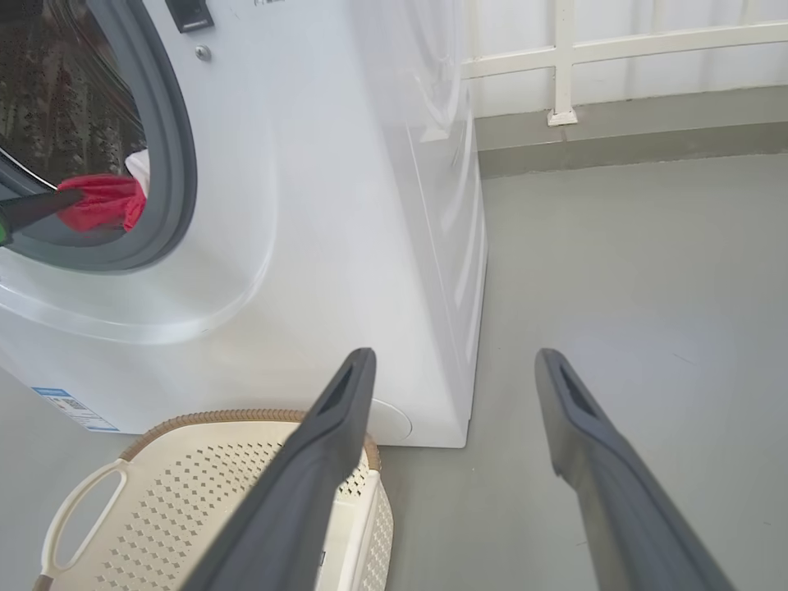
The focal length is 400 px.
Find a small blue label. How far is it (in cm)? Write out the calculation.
Pixel: (72, 409)
Edge pixels: (44, 387), (107, 432)
Apparent size = sqrt((107 - 44)**2 + (432 - 387)**2) = 77 px
Actual size ~ 10.0 cm
Distance = focal length * actual size / apparent size = 400 * 10.0 / 77 = 51.9 cm
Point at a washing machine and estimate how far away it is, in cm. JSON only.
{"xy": [311, 206], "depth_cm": 25.2}
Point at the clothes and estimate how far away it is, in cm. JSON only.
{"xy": [103, 202], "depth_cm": 34.4}
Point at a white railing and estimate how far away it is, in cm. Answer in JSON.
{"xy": [565, 57], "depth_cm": 82.6}
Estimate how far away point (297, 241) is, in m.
0.27
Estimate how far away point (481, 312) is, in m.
0.62
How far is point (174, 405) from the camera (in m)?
0.46
